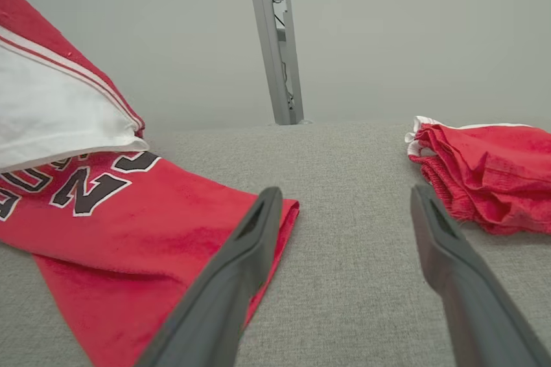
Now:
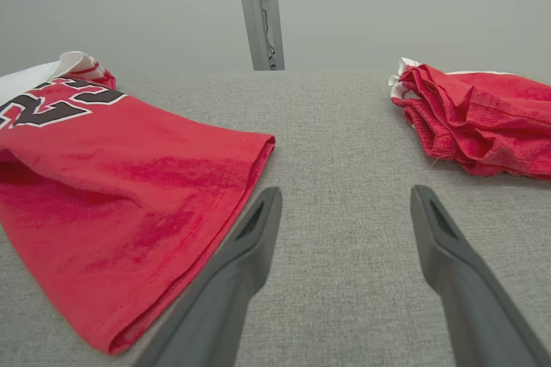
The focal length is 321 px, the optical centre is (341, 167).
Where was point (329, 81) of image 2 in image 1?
[347, 135]
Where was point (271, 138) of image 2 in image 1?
[296, 202]
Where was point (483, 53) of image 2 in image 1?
[495, 92]
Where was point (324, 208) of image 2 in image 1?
[349, 274]
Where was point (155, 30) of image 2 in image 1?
[183, 86]
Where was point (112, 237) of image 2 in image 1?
[155, 310]
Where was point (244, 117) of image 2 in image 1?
[269, 178]
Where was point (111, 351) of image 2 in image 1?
out of view
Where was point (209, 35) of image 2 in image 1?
[233, 89]
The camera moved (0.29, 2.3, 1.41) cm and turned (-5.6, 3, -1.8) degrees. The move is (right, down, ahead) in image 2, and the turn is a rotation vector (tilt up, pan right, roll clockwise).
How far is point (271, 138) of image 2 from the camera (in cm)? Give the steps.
Same point in image 1: (296, 202)
Lens distortion: small
Without the rotation = (296, 202) rotated by (5.6, -3, 1.8) degrees = (278, 169)
Disparity in y = 169 − 138 = 31 px
Pixels from centre = 169 − 167 = 2 px
Depth = (focal length × move down − pixels from centre × move ahead) ÷ disparity = (321 × 2.3 − 2 × 1.41) ÷ 31 = (738.3 − 2.82) ÷ 31 = 735.48 ÷ 31 = 23.7 cm
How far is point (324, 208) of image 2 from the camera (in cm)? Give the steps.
Same point in image 1: (349, 274)
Lens distortion: small
Without the rotation = (349, 274) rotated by (5.6, -3, 1.8) degrees = (329, 240)
Disparity in y = 240 − 208 = 32 px
Pixels from centre = 240 − 167 = 73 px
Depth = (focal length × move down − pixels from centre × move ahead) ÷ disparity = (321 × 2.3 − 73 × 1.41) ÷ 32 = (738.3 − 102.93) ÷ 32 = 635.37 ÷ 32 = 19.9 cm
